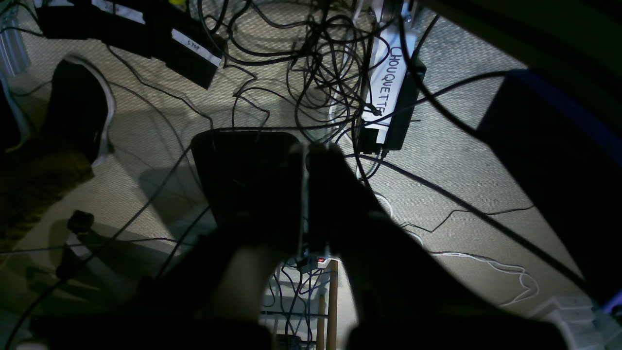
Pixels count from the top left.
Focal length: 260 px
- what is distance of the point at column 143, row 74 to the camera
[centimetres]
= 47.9
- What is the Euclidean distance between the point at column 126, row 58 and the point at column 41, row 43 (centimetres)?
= 14.4
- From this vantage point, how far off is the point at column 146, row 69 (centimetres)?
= 47.2
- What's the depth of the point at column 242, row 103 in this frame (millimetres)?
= 493
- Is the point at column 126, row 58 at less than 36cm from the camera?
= No
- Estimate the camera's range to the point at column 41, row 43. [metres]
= 0.447
